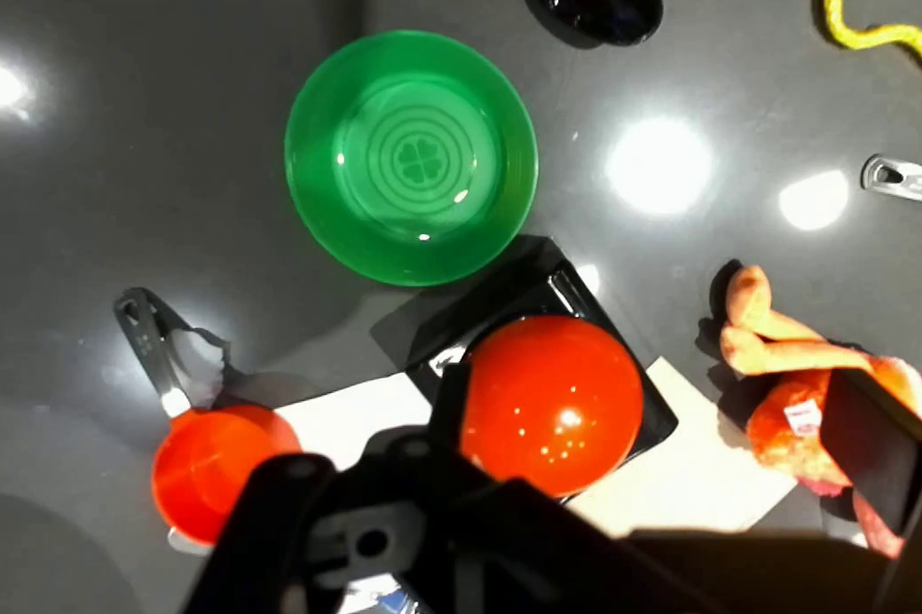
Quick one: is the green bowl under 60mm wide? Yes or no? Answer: no
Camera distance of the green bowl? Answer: Roughly 352mm.
